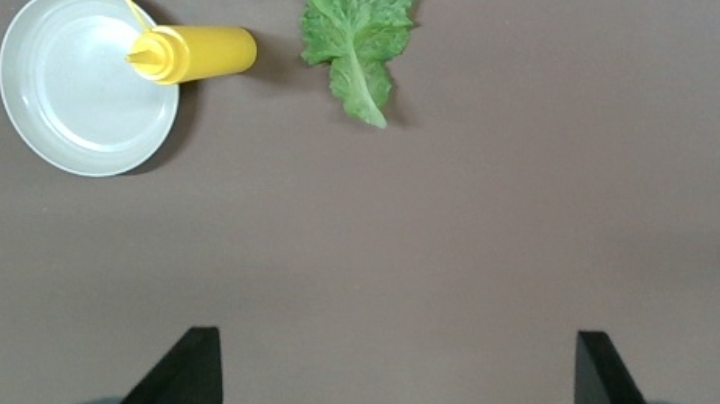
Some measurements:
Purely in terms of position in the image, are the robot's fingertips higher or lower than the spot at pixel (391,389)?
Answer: higher
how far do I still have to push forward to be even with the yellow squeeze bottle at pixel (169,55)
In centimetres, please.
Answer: 32.4 cm
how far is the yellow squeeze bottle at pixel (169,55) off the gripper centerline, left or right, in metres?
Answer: left by 0.202 m
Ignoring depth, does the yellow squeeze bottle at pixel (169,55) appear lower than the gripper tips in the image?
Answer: no
